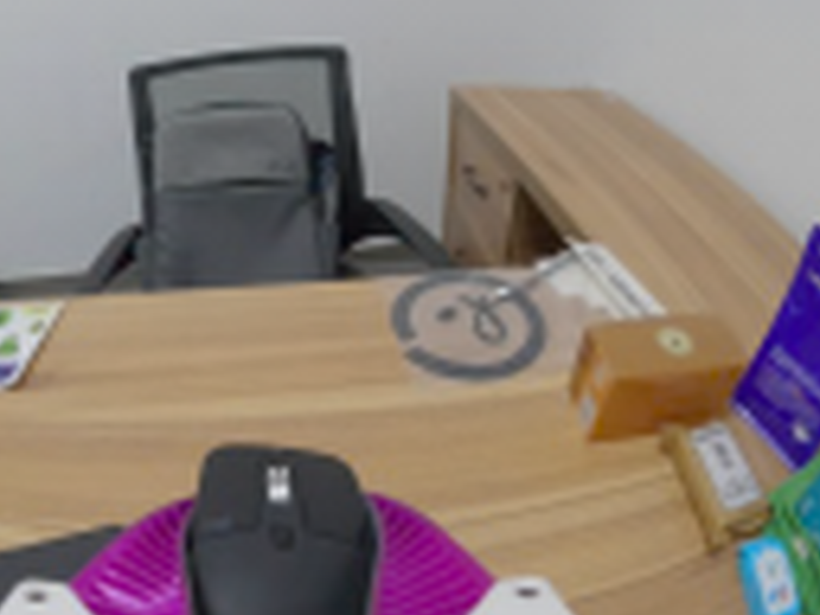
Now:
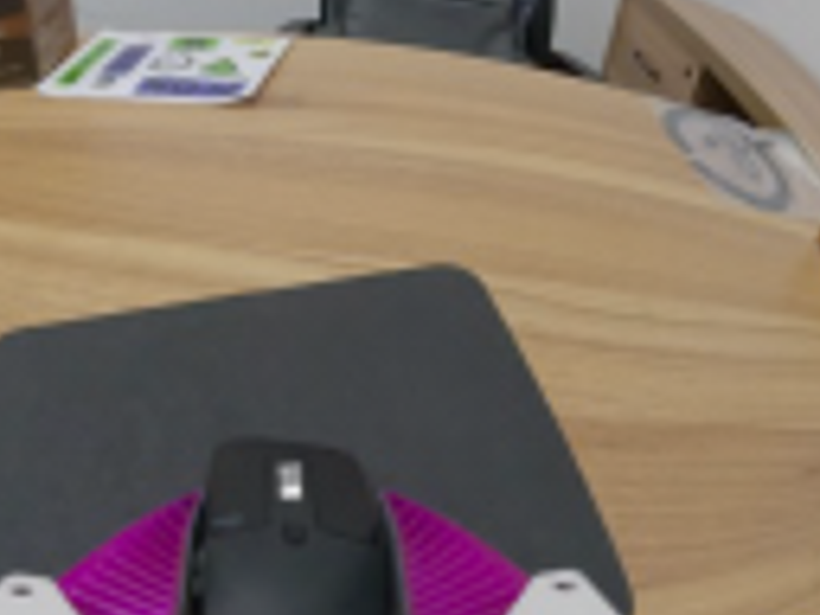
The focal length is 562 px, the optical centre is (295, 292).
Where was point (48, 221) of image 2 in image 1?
out of view
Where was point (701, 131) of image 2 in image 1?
[439, 303]
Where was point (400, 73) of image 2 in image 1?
[140, 328]
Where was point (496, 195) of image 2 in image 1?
[177, 450]
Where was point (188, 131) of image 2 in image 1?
out of view
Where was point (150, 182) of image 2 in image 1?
out of view
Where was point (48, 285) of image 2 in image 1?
out of view
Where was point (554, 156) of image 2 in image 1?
[245, 395]
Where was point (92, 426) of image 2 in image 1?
out of view
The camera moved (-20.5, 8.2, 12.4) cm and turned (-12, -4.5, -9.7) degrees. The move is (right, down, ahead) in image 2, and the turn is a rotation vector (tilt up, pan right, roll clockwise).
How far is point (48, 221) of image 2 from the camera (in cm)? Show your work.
In image 1: out of view, so can't triangulate
Depth ≈ 31.9 cm
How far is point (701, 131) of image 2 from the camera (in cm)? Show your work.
In image 1: (439, 303)
Lens distortion: too large to triangulate
Depth ≈ 43.6 cm
